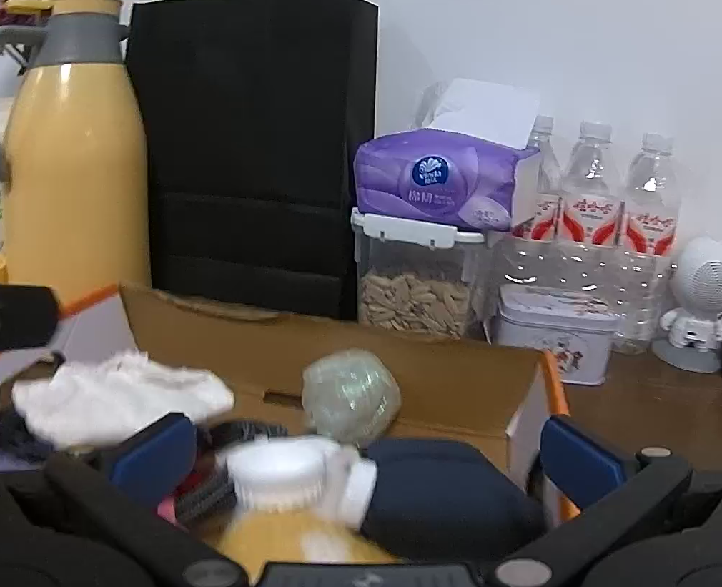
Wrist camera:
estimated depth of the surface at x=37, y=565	0.05 m
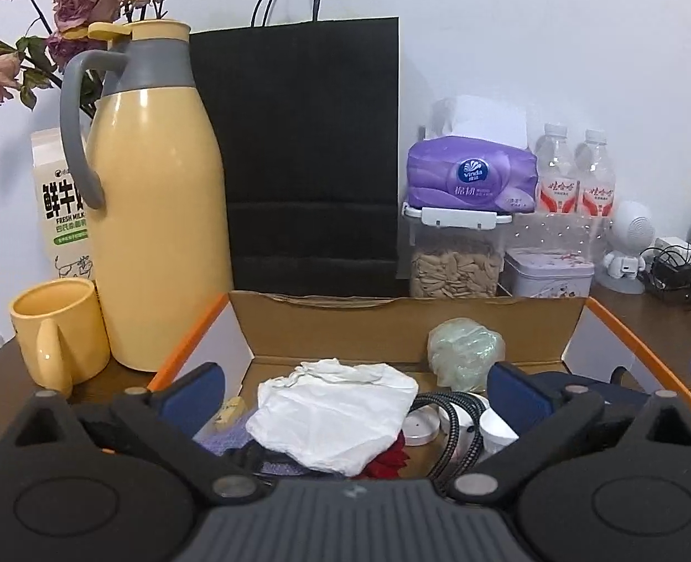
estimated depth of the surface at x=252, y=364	0.37 m
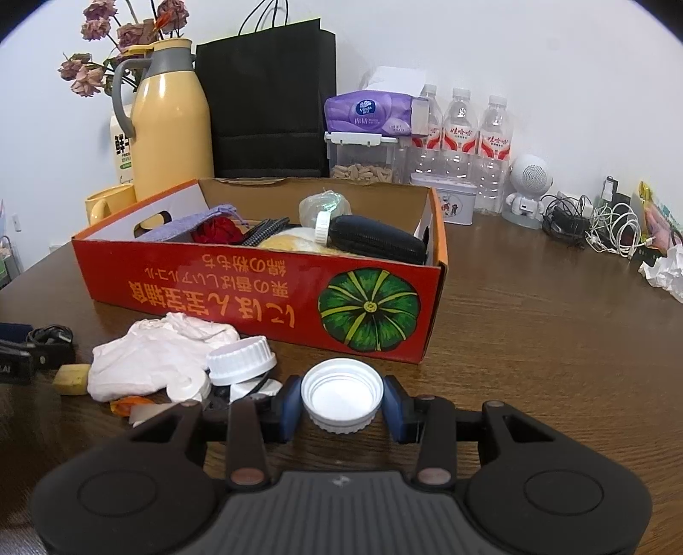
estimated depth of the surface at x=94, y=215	0.35 m
